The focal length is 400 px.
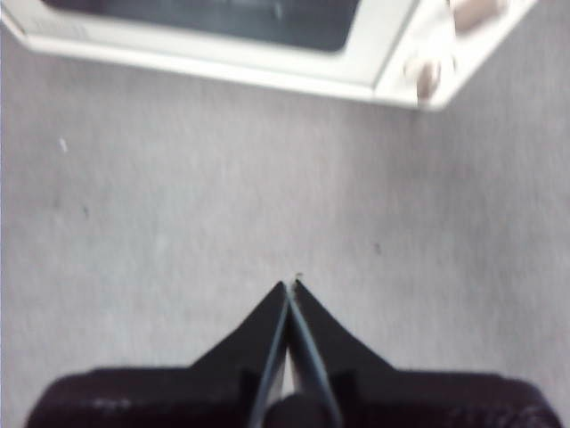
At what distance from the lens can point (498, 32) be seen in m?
0.258

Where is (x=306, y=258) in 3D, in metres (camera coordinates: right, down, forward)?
(0.013, 0.039, 0.342)

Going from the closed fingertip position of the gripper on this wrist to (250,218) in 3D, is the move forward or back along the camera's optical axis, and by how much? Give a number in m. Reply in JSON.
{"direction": "forward", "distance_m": 0.212}

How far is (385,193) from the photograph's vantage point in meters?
0.363

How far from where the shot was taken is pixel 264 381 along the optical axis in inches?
3.15

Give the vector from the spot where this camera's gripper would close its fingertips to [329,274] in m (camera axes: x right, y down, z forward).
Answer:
(0.032, 0.026, 0.206)

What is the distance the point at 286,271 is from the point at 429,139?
0.184 meters

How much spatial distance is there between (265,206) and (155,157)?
0.344 ft

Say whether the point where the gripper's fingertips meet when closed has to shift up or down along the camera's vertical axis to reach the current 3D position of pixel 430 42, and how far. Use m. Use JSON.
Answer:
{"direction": "up", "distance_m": 0.142}

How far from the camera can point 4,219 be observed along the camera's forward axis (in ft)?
1.067

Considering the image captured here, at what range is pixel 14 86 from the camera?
0.352m

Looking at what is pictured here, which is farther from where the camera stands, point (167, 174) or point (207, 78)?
point (207, 78)

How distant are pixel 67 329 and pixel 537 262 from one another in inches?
15.65

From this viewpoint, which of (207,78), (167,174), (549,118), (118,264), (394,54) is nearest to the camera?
(394,54)

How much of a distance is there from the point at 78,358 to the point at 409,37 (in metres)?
0.335

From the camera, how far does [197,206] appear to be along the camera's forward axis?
1.126 ft

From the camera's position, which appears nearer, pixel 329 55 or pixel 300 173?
pixel 329 55

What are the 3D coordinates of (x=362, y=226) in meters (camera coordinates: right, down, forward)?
(0.062, 0.013, 0.353)

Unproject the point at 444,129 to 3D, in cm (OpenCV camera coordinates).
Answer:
(14.5, -7.9, 38.3)

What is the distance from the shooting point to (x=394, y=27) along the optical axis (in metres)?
0.271

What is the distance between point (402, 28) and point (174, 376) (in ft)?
0.903

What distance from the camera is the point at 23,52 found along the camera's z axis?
1.180ft

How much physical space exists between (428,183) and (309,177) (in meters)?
0.110

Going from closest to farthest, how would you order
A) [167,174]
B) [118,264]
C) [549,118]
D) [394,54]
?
[394,54], [118,264], [167,174], [549,118]

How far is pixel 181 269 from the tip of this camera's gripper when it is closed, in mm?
217

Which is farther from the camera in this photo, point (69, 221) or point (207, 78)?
point (207, 78)

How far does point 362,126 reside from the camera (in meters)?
0.376
